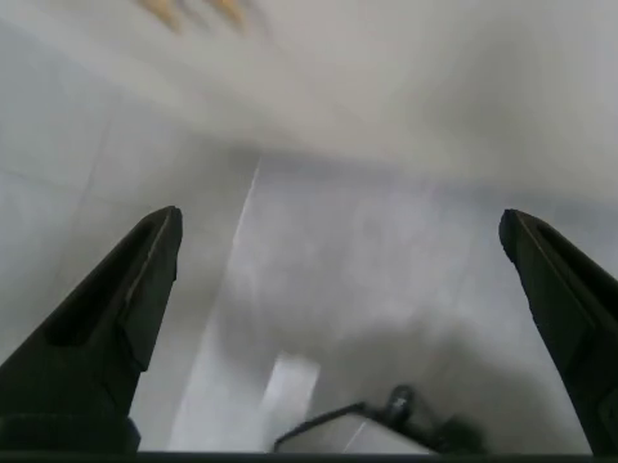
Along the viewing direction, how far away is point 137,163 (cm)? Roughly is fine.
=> Somewhere near 79 centimeters.
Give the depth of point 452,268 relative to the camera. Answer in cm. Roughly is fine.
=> The depth is 76 centimeters.
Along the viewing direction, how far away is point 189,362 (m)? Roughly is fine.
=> Roughly 1.01 meters from the viewpoint.
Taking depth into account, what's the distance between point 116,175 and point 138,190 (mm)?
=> Around 53 millimeters, point to point.
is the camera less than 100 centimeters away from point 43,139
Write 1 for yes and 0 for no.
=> 1
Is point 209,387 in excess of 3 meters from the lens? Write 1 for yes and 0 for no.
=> 0
